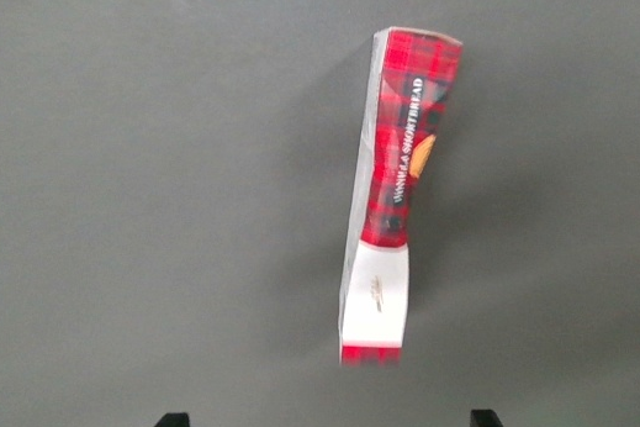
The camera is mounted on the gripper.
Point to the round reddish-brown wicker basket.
no round reddish-brown wicker basket visible
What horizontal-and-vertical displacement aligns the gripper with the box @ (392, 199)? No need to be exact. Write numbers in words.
right by one inch; up by three inches
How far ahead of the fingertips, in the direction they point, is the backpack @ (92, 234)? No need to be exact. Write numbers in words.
not visible
